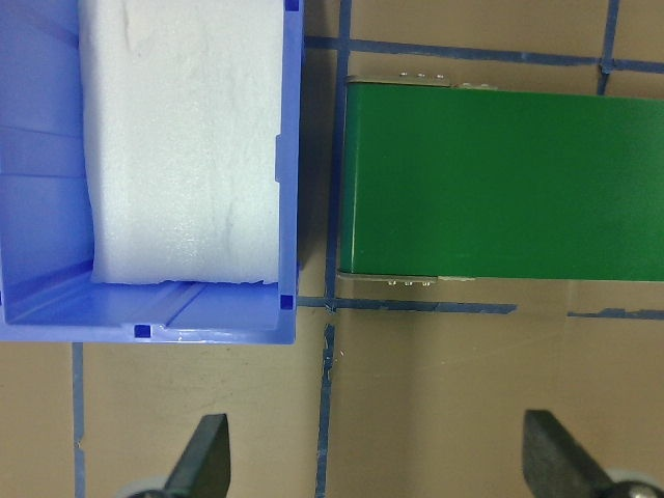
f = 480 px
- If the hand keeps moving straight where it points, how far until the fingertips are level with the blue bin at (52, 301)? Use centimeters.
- 20.2 cm
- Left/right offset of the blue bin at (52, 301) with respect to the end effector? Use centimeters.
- Left 22.8 cm
